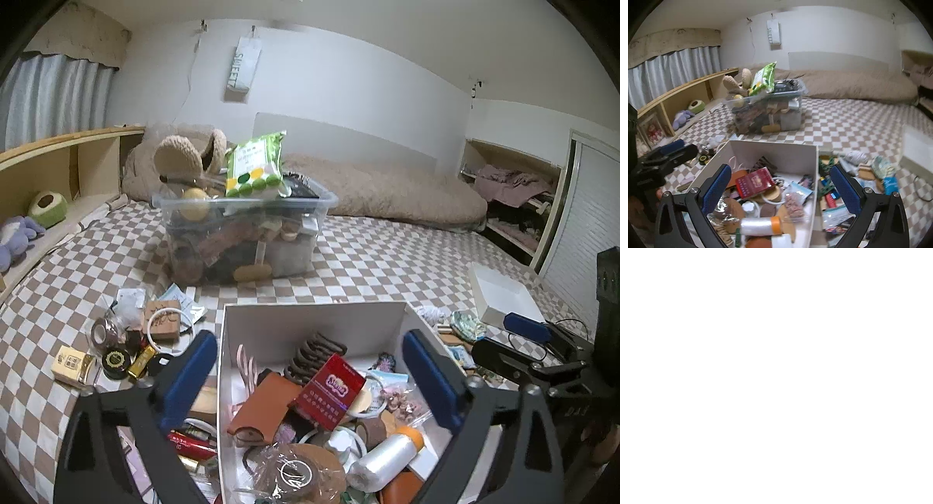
> What's the distance from my viewpoint to the white container seen at x=313, y=316?
[1] 149mm [2] 309mm
[2] 309mm
> What's the camera depth reading for the checkered bed seen at x=388, y=268?
[1] 2162mm [2] 687mm [3] 1219mm [4] 387mm
[2] 687mm
> What's the distance to the spot at pixel x=406, y=200 from the camera position?
[1] 1029mm [2] 3813mm [3] 1981mm
[1] 1029mm
